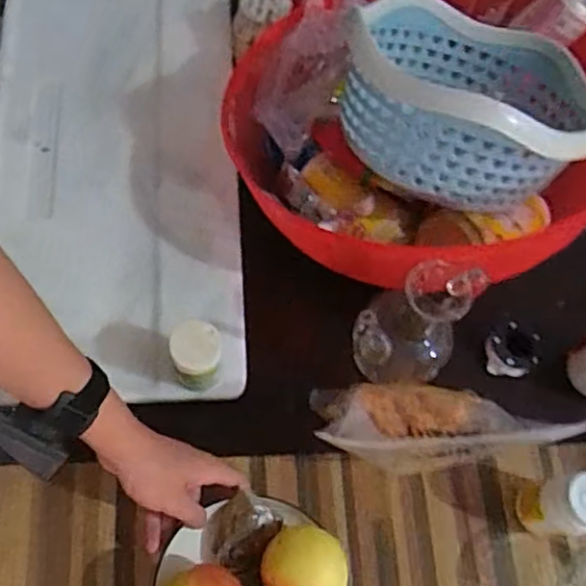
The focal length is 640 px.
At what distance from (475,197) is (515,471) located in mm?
278

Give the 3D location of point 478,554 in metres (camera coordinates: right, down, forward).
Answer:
(0.180, 0.256, 0.634)

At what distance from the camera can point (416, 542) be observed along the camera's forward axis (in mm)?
636

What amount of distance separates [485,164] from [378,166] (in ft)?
0.319

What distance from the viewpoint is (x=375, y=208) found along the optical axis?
2.245 feet

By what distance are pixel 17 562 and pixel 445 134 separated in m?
0.548

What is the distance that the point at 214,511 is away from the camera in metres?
0.570

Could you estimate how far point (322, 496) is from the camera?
24.60 inches

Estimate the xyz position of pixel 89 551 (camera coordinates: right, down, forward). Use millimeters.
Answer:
(-195, 248, 582)

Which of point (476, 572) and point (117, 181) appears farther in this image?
point (117, 181)

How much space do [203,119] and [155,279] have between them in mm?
216

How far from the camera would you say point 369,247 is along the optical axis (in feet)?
1.944

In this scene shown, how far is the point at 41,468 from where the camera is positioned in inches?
19.38

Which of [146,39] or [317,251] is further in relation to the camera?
[146,39]

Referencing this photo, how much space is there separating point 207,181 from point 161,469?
0.371m

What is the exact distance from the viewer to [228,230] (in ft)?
2.412

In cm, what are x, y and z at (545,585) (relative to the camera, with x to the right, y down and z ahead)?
(23.7, 27.7, 61.9)

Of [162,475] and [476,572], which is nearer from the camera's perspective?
[162,475]

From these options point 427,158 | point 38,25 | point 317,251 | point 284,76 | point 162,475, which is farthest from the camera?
point 38,25

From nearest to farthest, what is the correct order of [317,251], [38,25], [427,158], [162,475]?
[162,475]
[427,158]
[317,251]
[38,25]

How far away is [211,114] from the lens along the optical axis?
2.591 ft

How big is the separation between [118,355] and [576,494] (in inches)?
17.57

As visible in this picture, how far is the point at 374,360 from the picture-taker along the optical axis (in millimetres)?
643
